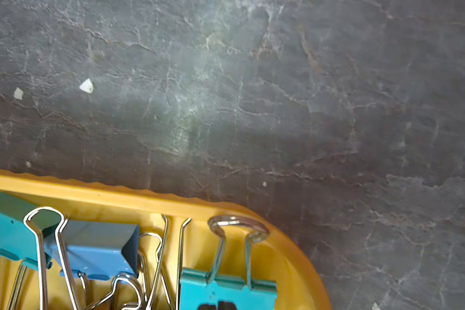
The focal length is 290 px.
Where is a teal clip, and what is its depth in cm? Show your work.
Position in the image: (203, 287)
Endpoints: (183, 268), (275, 282)
Apparent size = √((275 - 183)² + (282 - 268)²) = 93 px
Physical size ≈ 5.2 cm
Depth = focal length × physical size / apparent size = 290 × 5.2 / 93 = 16.2 cm
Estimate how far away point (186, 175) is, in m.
0.184
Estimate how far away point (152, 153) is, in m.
0.186
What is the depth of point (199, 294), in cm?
16.0
